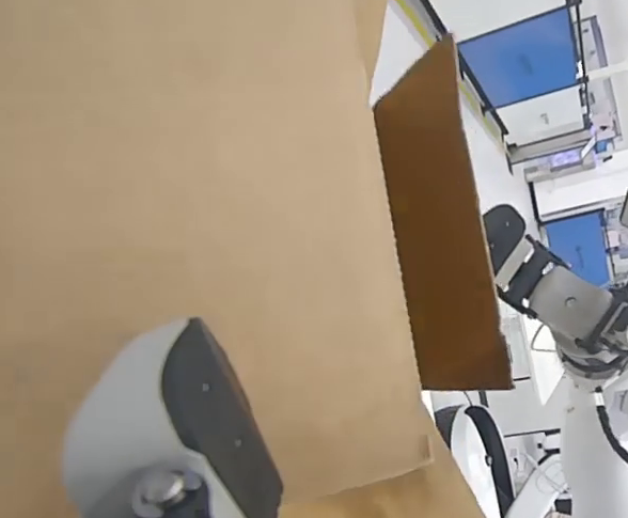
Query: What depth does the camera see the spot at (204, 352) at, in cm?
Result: ~10.8 cm
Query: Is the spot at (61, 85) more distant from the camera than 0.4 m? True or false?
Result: False
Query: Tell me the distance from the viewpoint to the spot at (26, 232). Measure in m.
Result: ~0.171 m
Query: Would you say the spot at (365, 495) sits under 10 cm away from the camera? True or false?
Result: False
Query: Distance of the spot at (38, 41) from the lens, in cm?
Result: ~18.7 cm
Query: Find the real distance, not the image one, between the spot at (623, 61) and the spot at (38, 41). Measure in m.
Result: ~8.531 m
